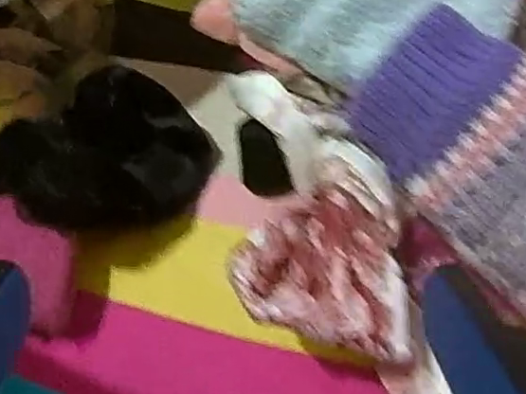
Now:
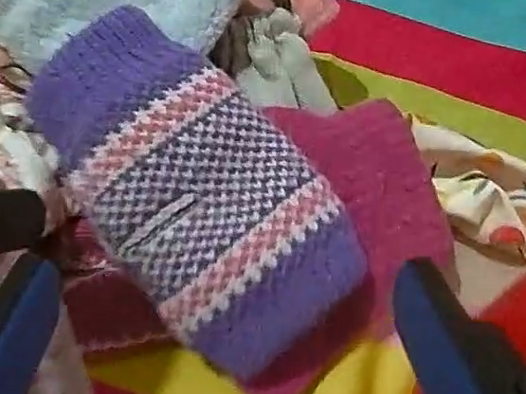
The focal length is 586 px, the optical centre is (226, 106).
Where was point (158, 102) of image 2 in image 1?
[500, 98]
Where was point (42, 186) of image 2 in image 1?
[388, 194]
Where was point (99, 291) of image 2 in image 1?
hidden
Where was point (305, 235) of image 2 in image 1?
out of view
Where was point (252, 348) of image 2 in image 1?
out of view
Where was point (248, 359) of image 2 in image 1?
out of view
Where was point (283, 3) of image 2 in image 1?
out of view
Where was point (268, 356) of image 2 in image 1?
out of view
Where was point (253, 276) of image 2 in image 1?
out of view
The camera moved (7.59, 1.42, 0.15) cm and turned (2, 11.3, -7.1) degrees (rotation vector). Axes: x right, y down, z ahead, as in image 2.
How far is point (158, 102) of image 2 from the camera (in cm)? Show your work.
Same point in image 1: (500, 98)
Lens distortion: too large to triangulate
Estimated depth ≈ 19.2 cm
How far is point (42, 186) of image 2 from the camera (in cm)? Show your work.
Same point in image 1: (388, 194)
Lens distortion: too large to triangulate
Estimated depth ≈ 19.9 cm
